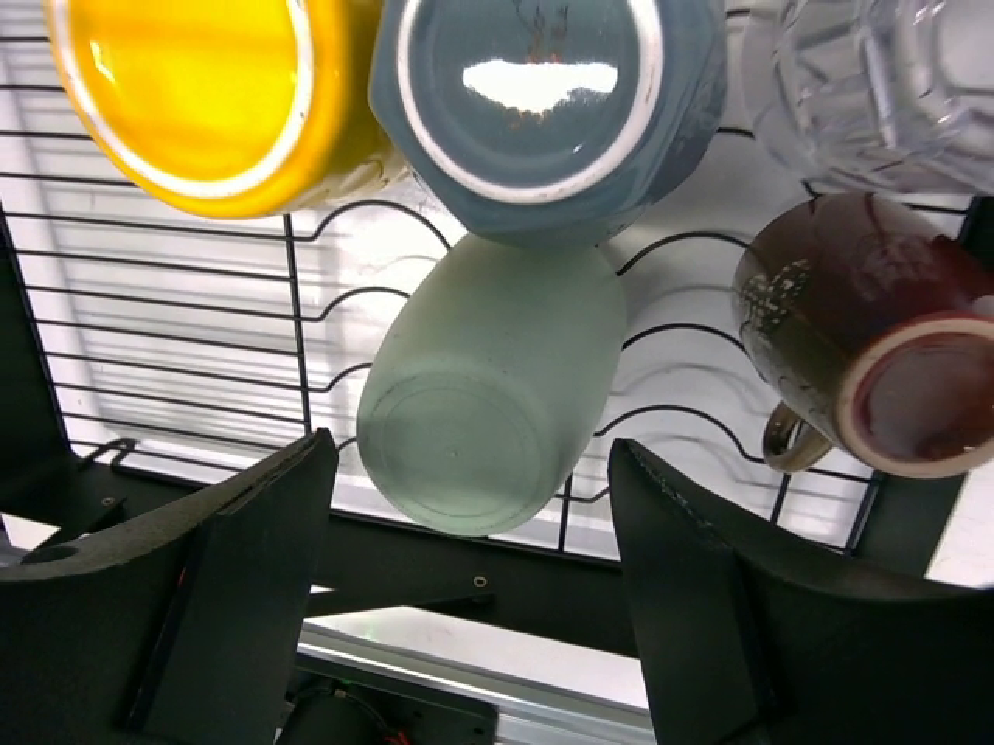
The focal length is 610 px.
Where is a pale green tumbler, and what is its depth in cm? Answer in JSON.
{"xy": [488, 387], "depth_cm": 13.9}
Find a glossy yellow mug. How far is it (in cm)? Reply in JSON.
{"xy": [229, 107], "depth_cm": 14.7}
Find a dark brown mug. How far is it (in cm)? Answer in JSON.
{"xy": [864, 309], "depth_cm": 14.5}
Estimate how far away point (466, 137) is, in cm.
11.2
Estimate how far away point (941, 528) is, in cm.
19.4
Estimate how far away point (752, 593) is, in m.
0.069
